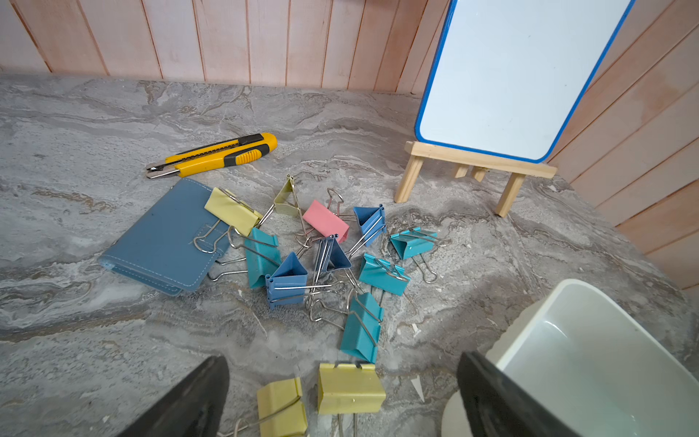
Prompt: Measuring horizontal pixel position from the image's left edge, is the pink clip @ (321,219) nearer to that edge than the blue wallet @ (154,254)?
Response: No.

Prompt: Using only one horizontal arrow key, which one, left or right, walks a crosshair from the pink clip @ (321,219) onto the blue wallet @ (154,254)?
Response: Left.

